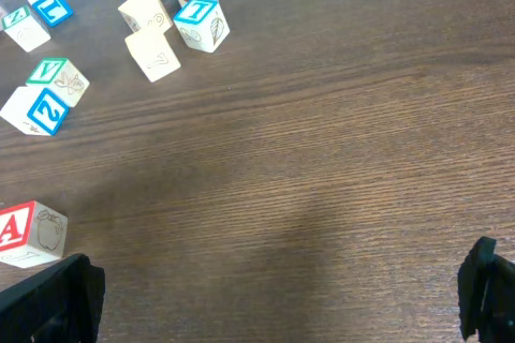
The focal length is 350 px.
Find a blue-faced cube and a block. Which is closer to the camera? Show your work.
Blue-faced cube: pixel (49, 5), depth ≈ 38.1 cm
Block: pixel (26, 240), depth ≈ 20.5 cm
Depths: 20.5 < 38.1
Answer: block
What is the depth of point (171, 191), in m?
0.235
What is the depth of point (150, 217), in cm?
22.8
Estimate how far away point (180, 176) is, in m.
0.240
